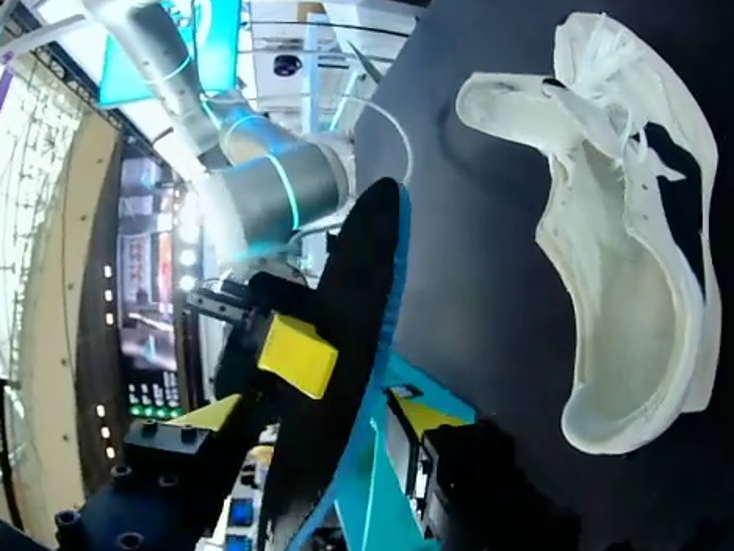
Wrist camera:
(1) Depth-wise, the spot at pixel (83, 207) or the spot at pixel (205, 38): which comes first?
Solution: The spot at pixel (205, 38)
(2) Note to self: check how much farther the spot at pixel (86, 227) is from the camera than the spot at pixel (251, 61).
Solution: 4.0 ft
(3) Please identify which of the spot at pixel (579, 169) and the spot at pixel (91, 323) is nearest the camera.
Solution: The spot at pixel (579, 169)
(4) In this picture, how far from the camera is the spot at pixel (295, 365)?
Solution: 0.4 ft
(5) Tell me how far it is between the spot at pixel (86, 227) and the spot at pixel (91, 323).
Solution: 5.9 ft
